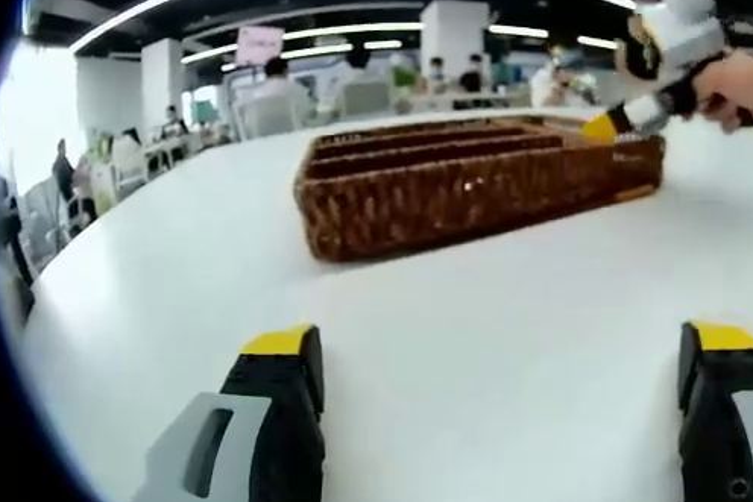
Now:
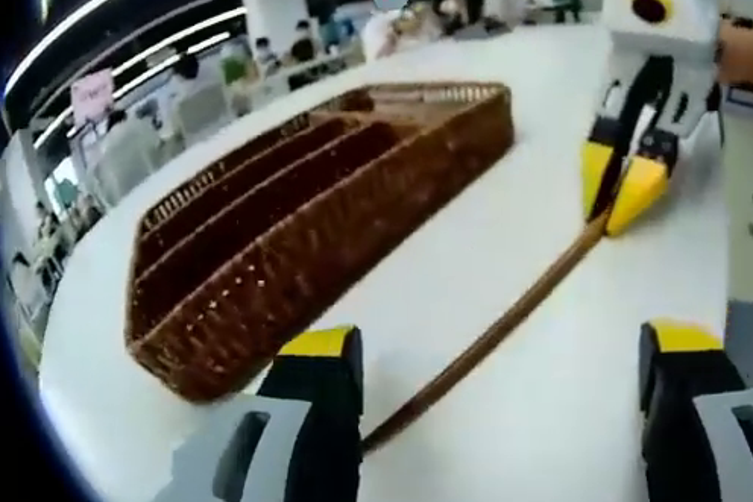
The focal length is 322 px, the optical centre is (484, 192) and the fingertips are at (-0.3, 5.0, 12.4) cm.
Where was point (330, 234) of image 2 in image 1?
[512, 185]
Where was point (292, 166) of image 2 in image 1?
[482, 139]
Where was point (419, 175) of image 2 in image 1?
[588, 176]
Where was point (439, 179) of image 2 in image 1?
[601, 186]
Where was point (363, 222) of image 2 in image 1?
[536, 190]
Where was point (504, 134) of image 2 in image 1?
[656, 175]
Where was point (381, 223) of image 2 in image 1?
[546, 199]
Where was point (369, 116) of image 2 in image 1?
[547, 130]
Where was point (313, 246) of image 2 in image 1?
[497, 187]
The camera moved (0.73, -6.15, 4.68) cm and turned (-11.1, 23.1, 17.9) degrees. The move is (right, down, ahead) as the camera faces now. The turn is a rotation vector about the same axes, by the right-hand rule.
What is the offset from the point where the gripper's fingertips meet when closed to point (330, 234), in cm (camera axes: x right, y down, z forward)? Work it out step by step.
Same point in image 1: (512, 185)
Lens distortion: small
Without the rotation = (512, 185) rotated by (11.1, -23.1, -17.9) degrees = (365, 132)
Parallax in y = 132 − 234 = -102 px
Pixels from centre = 132 − 192 = -60 px
Depth = (focal length × move down − pixels from centre × move ahead) / parallax = (322 × (-6.15) − (-60) × 4.68) / (-102) = (-1980.3 − (-280.8)) / (-102) = -1699.5 / (-102) = 16.7 cm
Right of the camera ≈ -8.8 cm
Down from the camera ≈ 2.4 cm
Offset = (right, down, depth) − fingertips = (-8.8, 2.4, 16.7) − (-0.3, 5.0, 12.4) = (-8.5, -2.6, 4.3) cm
Between the fingers? no
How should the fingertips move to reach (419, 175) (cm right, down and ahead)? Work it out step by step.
Same point in image 1: (588, 176)
Lens distortion: small
Without the rotation = (588, 176) rotated by (11.1, -23.1, -17.9) degrees = (438, 103)
Parallax in y = 103 − 175 = -72 px
Pixels from centre = 103 − 192 = -89 px
Depth = (focal length × move down − pixels from centre × move ahead) / parallax = (322 × (-6.15) − (-89) × 4.68) / (-72) = (-1980.3 − (-416.52)) / (-72) = -1563.78 / (-72) = 21.7 cm
Right of the camera = (x − centre x) × depth / focal length = (419 − 484) × 21.7 / 322 = -4.4 cm
Down from the camera = (y − centre y) × depth / focal length = (175 − 192) × 21.7 / 322 = -1.1 cm
Offset = (right, down, depth) − fingertips = (-4.4, -1.1, 21.7) − (-0.3, 5.0, 12.4) = (-4.1, -6.1, 9.3) cm
Between the fingers? no
